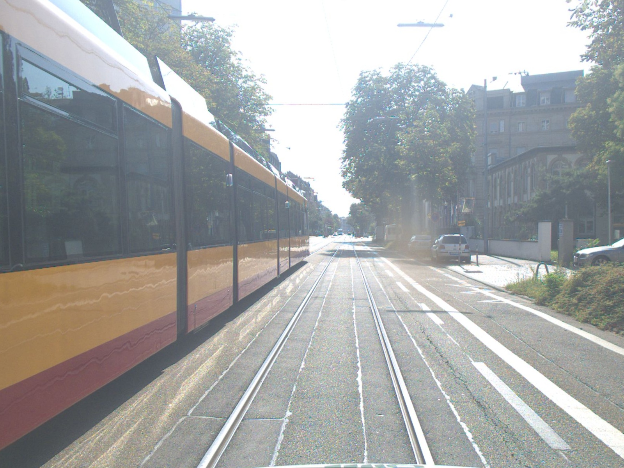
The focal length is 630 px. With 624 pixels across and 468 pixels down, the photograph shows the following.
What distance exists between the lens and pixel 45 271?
403cm

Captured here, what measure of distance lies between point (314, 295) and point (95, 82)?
10199 mm

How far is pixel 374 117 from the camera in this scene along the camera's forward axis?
5275 cm

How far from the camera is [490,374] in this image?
675 centimetres

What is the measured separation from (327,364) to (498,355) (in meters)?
2.27

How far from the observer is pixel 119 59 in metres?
5.40

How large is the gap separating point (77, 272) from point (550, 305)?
38.7 feet

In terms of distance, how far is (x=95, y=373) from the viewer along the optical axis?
4.80 meters

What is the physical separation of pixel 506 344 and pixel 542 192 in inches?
1512

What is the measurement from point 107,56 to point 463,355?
523 cm

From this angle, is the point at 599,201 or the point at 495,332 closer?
the point at 495,332

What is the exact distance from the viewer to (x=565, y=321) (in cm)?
1120

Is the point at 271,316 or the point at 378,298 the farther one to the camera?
the point at 378,298

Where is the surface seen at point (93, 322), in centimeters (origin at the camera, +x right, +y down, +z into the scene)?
(-159, 61, 465)

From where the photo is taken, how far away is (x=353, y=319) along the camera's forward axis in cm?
1082

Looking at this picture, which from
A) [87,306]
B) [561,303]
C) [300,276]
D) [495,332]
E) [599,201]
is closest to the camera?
[87,306]

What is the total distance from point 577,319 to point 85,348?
9.66 metres

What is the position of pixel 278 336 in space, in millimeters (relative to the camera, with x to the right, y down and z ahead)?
(-484, 1407, 9141)

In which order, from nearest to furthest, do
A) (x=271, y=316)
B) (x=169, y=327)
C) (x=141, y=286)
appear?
1. (x=141, y=286)
2. (x=169, y=327)
3. (x=271, y=316)

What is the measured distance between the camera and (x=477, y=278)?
22194 millimetres

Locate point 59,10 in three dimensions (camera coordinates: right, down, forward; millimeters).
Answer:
(-1717, -1449, 4360)

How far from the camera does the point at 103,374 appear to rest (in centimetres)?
493

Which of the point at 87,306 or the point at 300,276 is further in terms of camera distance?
the point at 300,276
